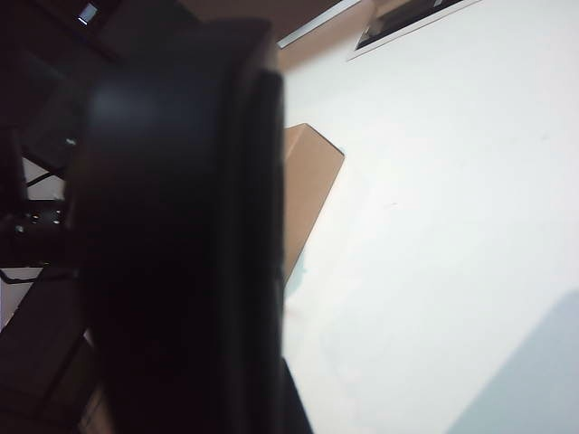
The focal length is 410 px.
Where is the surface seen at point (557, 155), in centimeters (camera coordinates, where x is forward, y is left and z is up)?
(27.9, -17.8, 4.0)

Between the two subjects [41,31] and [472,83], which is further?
[41,31]

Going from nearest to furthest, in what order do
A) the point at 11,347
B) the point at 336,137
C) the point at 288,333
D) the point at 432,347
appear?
the point at 432,347 < the point at 288,333 < the point at 336,137 < the point at 11,347

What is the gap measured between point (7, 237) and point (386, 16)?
0.540 metres

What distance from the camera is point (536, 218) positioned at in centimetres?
26.7

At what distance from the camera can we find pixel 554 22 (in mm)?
345

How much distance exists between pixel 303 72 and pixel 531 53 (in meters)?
0.437

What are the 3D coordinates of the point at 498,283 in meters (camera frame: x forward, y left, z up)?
(0.263, -0.129, -0.043)

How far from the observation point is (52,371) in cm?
211.3

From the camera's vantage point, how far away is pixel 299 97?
0.681 m

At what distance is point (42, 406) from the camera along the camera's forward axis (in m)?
2.083

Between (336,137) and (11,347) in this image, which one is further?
(11,347)

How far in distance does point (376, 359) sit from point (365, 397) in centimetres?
2.7

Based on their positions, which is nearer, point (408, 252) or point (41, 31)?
point (408, 252)

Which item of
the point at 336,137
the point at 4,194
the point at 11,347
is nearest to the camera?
the point at 4,194

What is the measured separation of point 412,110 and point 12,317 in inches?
89.63

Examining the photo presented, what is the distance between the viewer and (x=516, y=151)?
0.306 meters

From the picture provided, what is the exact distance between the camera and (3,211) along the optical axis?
331mm

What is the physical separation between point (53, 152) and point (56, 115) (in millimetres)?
200

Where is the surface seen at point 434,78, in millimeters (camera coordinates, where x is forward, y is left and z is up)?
(428, -145, 143)

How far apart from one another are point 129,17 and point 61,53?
443 millimetres

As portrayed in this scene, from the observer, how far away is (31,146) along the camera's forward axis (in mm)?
2130

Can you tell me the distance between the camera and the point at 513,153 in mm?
307
